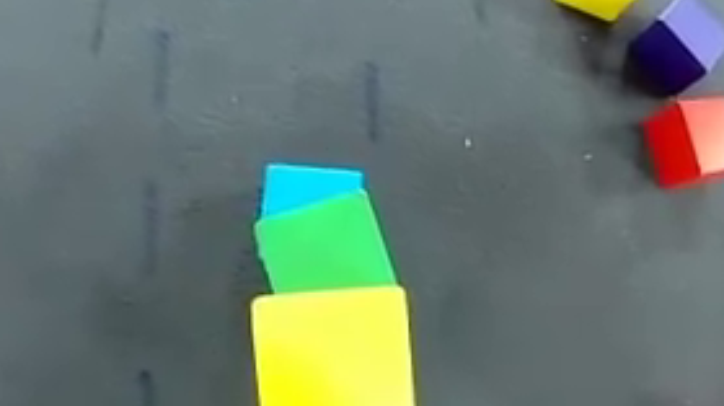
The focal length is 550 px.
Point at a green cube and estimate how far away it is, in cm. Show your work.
Location: (319, 246)
Edges: (266, 268), (380, 235)
Apparent span = √((380 − 266)² + (268 − 235)²) = 119 px
Physical span ≈ 3.0 cm
Depth = focal length × physical span ÷ apparent span = 550 × 3.0 ÷ 119 = 13.9 cm
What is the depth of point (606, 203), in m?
0.191
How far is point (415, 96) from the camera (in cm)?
19.7
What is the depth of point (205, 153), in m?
0.199
